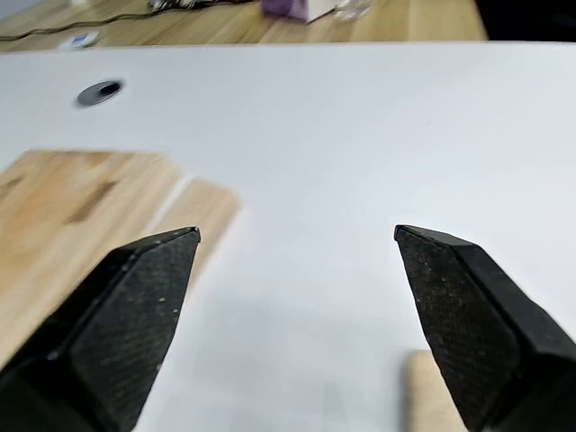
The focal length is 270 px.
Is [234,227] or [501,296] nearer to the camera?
[501,296]

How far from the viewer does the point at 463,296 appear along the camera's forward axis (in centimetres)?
6.3

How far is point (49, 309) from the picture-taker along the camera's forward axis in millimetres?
146

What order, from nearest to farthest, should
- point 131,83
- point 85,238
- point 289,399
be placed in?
point 289,399, point 85,238, point 131,83

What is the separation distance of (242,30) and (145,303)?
0.536m

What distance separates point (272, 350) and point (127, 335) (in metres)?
0.093

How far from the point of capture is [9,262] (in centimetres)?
16.6

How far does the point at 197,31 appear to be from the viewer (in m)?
0.493

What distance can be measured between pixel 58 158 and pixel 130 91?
0.522 feet

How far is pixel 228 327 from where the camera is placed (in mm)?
151

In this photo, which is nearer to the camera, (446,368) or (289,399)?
(446,368)

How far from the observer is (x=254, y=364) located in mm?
139

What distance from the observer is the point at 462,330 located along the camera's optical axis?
0.064 metres

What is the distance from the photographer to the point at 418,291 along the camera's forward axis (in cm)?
8.6

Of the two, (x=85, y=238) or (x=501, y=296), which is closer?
(x=501, y=296)

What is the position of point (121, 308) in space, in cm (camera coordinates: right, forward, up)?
(-3.8, 6.0, -1.8)

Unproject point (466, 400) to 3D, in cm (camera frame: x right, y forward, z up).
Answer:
(4.0, 6.3, -4.1)

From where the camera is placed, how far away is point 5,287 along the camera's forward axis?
156 millimetres

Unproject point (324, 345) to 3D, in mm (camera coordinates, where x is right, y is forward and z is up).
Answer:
(16, 140, -61)

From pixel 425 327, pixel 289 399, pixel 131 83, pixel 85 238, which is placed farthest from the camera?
pixel 131 83

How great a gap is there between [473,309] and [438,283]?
1.4 centimetres

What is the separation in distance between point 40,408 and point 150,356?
1.01 inches

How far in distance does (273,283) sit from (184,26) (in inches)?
22.54
